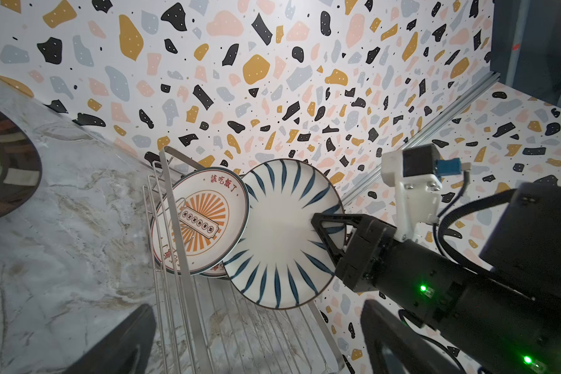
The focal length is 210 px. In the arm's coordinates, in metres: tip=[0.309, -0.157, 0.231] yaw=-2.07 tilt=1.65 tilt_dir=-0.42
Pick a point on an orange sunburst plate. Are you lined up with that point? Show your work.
Orange sunburst plate: pixel (200, 222)
Where the gripper would land if it went straight down: below the image
Gap right in the image ≈ -0.007 m
Gap up in the image ≈ 0.247 m
Image right, in the arm's axes = (cos(yaw), sin(yaw)) = (cos(-2.07), sin(-2.07)) = (-0.479, -0.878)
Image up, in the arm's axes = (-sin(yaw), cos(yaw)) = (0.878, -0.479)
Move = gap right · image right + gap up · image up = -0.007 · (-0.479, -0.878) + 0.247 · (0.878, -0.479) = (0.220, -0.112) m
Goal = tip + move = (0.309, -0.157) + (0.220, -0.112) = (0.529, -0.269) m
Length of the move = √(0.220² + (-0.112)²) = 0.247 m
Lined up (within 0.02 m)? 0.247 ≥ 0.02, so no
